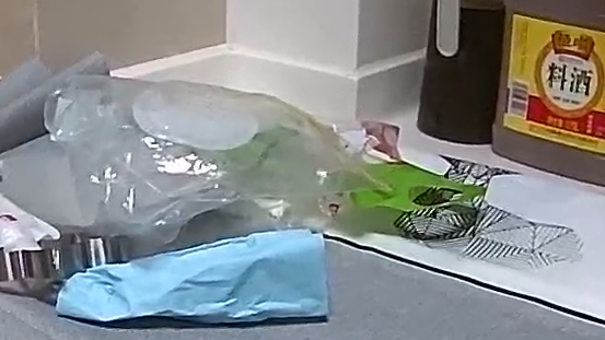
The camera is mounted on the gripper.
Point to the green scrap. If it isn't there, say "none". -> (398, 190)
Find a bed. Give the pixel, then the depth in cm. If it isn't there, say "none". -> none
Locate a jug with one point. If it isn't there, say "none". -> (584, 39)
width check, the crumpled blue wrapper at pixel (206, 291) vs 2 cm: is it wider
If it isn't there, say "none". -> Yes.
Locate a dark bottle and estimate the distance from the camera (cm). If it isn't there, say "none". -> (463, 48), 67.1 cm
